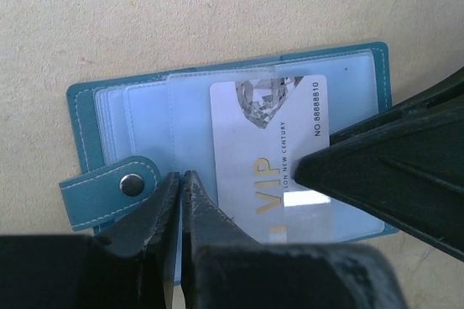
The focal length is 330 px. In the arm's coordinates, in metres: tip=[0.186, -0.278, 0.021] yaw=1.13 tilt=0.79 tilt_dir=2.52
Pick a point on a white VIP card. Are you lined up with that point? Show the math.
White VIP card: at (271, 121)
Where the gripper would land if lowered straight down: (178, 174)
Gap right in the image: about 0.041 m
Gap up in the image: about 0.026 m
Image right, in the arm's axes = (cos(yaw), sin(yaw)) = (cos(1.13), sin(1.13)) = (0.427, 0.904)
Image up, in the arm's axes = (-sin(yaw), cos(yaw)) = (-0.904, 0.427)
Move = gap right * image right + gap up * image up = 0.041 * (0.427, 0.904) + 0.026 * (-0.904, 0.427) = (-0.006, 0.048) m
Target = tip + move = (0.186, -0.278) + (-0.006, 0.048) = (0.180, -0.230) m
Length of the move = sqrt((-0.006)^2 + 0.048^2) = 0.048 m
Lined up (within 0.02 m)? 0.048 >= 0.02, so no
